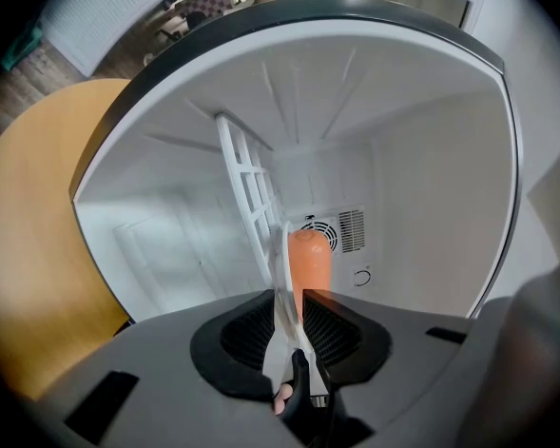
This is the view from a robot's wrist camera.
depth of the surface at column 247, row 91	0.059 meters
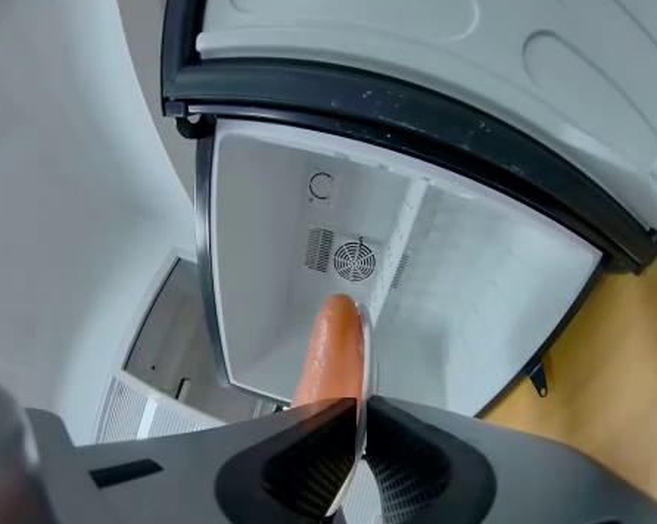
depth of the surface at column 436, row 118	0.103 meters
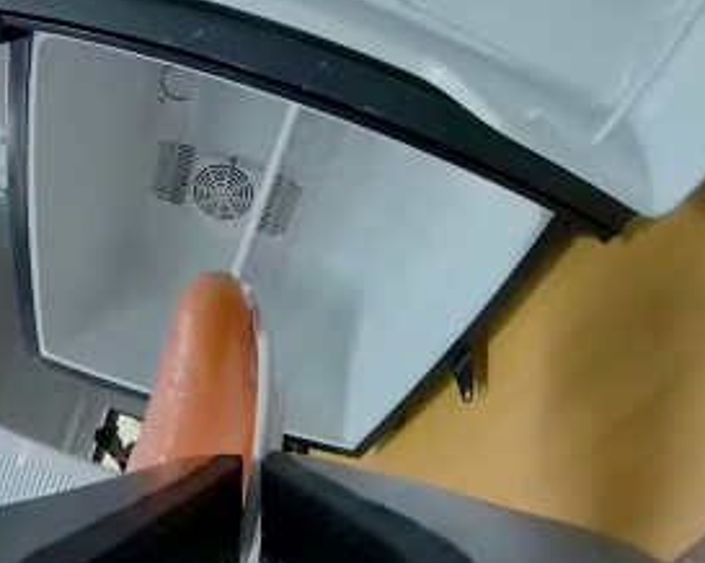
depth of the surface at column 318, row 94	0.195 meters
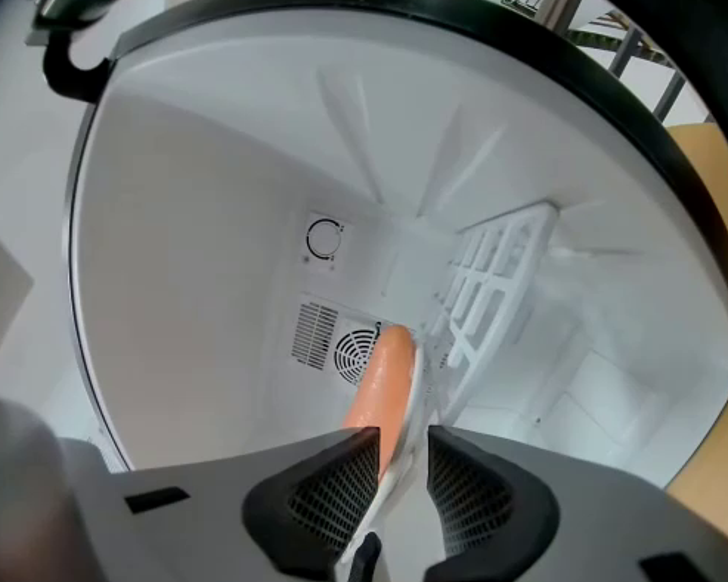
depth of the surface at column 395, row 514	0.204 meters
